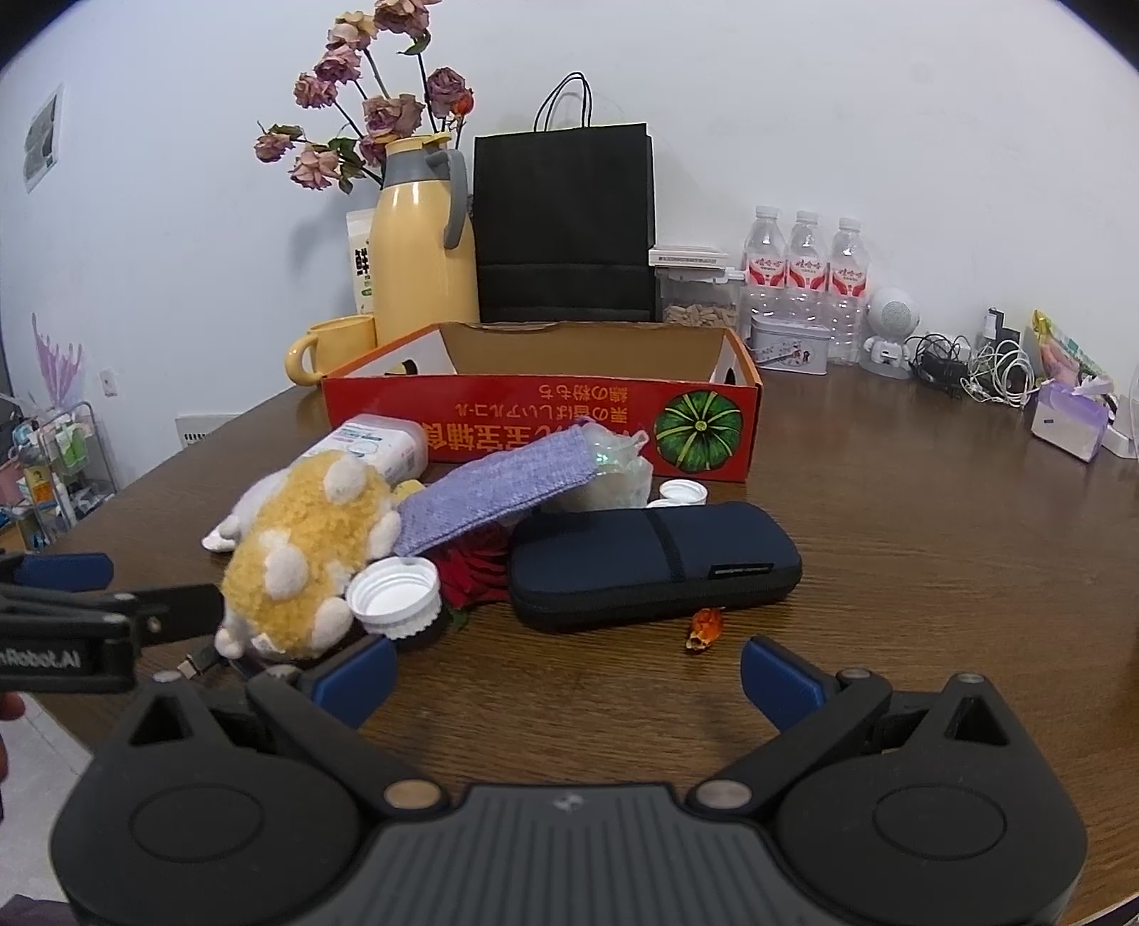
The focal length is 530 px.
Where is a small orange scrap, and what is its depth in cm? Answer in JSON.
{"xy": [705, 627], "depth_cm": 21.6}
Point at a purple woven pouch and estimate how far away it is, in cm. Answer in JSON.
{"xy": [497, 491], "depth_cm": 23.0}
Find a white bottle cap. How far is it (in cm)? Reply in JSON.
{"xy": [391, 588], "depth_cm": 20.9}
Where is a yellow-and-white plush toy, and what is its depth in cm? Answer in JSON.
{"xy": [307, 555], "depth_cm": 19.4}
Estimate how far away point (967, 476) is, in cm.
37.0
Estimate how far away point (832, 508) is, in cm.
32.8
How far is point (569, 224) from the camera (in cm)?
64.0
